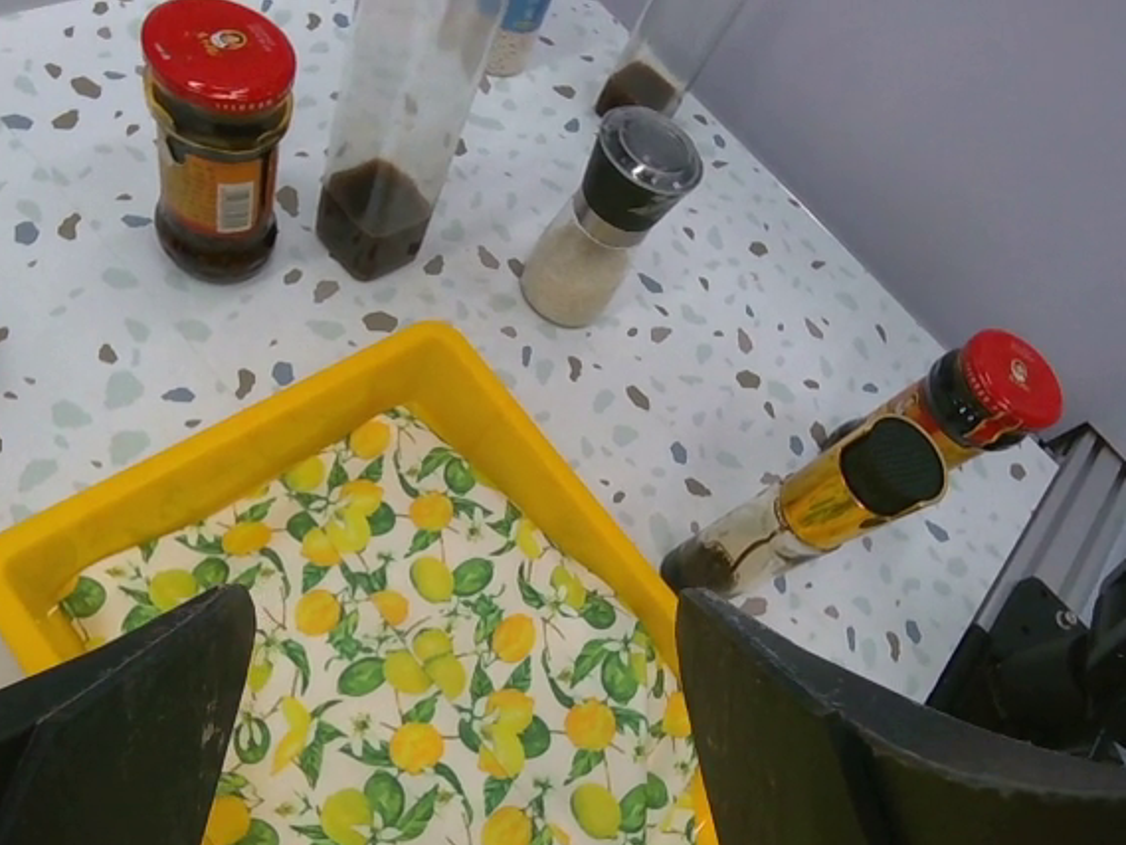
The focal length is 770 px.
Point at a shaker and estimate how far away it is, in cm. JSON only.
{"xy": [644, 163], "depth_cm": 41.0}
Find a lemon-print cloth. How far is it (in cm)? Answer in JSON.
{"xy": [460, 766], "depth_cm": 33.5}
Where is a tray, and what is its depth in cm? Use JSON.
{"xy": [424, 371], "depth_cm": 41.7}
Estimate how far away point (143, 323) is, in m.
0.419
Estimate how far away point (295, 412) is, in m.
0.368
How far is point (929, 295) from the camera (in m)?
0.688
